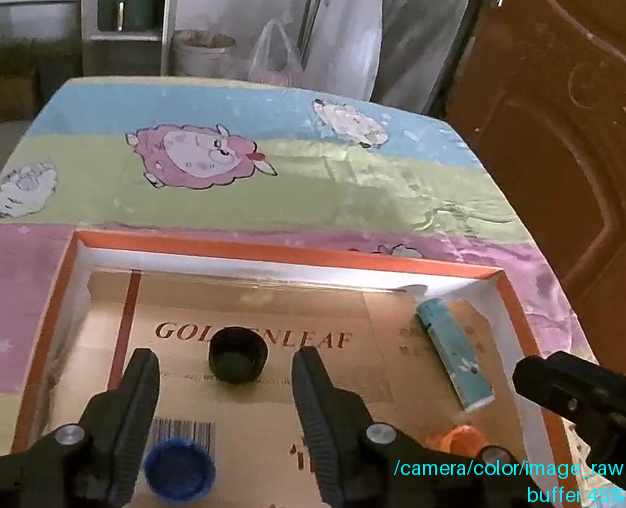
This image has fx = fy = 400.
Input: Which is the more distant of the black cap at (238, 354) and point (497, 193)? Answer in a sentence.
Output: Of the black cap at (238, 354) and point (497, 193), the camera is farther from point (497, 193).
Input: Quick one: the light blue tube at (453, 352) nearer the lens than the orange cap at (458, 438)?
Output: Nope.
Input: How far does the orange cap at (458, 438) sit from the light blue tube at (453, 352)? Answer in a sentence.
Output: From the light blue tube at (453, 352) to the orange cap at (458, 438) it is 5.7 cm.
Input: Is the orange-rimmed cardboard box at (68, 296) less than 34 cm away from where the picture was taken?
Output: Yep.
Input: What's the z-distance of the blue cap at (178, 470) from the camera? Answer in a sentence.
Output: From the lens, the blue cap at (178, 470) is about 14.3 cm away.
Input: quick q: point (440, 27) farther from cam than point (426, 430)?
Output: Yep.
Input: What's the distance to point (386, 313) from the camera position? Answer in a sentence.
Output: The distance between the camera and point (386, 313) comes out to 25.9 cm.
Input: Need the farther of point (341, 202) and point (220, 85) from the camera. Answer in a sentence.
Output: When point (341, 202) and point (220, 85) are compared by camera distance, the farther is point (220, 85).
